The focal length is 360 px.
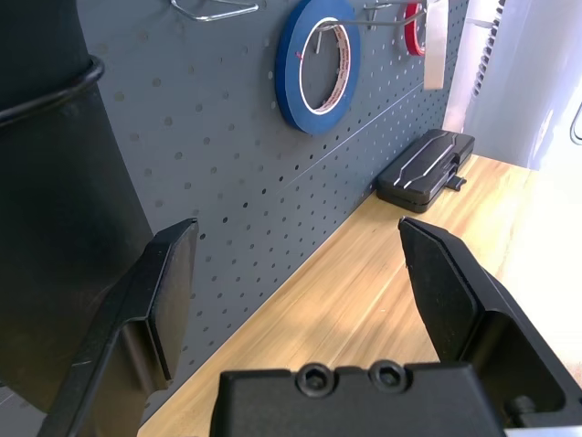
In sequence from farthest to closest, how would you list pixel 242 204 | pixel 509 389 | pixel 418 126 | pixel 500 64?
pixel 500 64 > pixel 418 126 > pixel 242 204 > pixel 509 389

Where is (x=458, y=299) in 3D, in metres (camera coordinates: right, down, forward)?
(0.042, 0.021, 0.091)

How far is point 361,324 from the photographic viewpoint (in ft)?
1.260

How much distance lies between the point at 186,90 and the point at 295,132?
12.0 centimetres

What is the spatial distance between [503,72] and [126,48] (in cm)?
84.1

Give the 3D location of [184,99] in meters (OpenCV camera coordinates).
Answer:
(-0.063, -0.070, 0.213)

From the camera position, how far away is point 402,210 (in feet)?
1.649

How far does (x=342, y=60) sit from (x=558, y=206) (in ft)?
1.259

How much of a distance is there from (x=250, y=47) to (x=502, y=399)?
0.231 meters

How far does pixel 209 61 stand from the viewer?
217 mm

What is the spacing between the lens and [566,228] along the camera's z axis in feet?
1.496

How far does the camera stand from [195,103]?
22.1 cm

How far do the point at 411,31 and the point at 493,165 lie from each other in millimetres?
289

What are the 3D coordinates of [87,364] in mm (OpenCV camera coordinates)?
(-39, 28, 69)

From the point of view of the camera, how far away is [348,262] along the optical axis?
444mm

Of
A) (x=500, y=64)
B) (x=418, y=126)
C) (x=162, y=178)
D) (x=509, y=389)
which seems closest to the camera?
(x=509, y=389)

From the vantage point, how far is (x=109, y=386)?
2.75 inches

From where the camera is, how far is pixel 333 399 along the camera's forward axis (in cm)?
5.9

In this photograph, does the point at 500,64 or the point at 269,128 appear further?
the point at 500,64

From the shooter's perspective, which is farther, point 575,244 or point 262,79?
point 575,244

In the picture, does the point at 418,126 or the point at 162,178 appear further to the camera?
the point at 418,126

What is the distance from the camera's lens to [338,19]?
284 millimetres

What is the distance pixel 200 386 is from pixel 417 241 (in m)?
0.300
